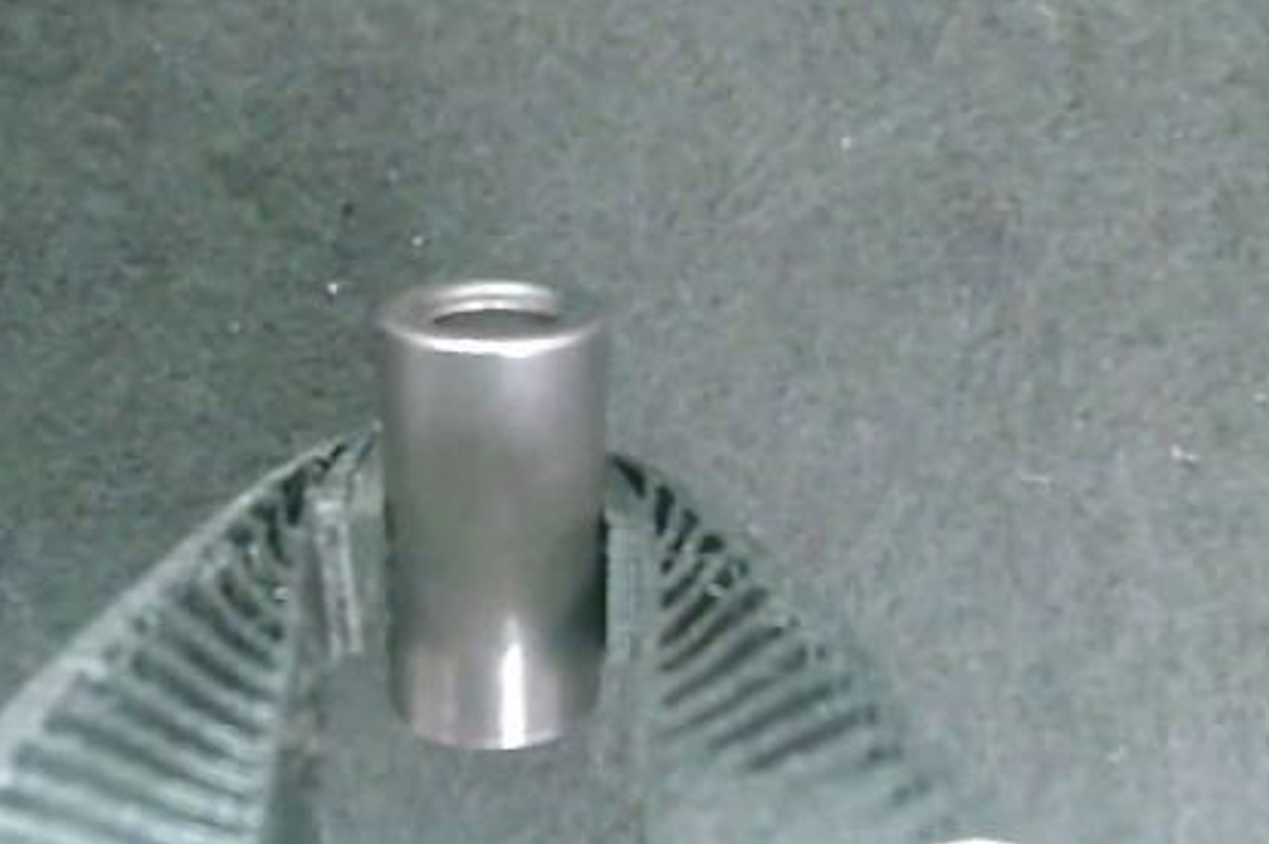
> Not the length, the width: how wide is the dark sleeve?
Around 17 mm.
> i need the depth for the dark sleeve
Around 107 mm.
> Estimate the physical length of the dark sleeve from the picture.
Around 38 mm.
